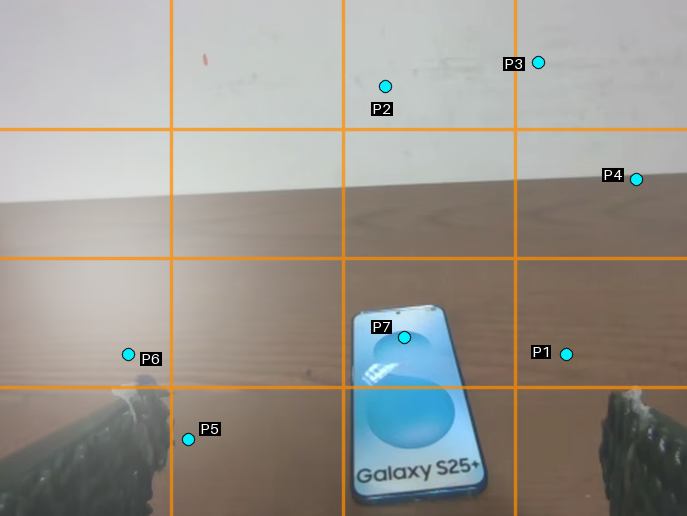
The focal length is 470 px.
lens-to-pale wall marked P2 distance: 21.5 in
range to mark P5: 11.9 in
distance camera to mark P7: 13.5 in
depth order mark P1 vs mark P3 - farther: mark P3
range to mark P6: 14.9 in
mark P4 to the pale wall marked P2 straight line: 13.4 in
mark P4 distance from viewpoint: 22.0 in
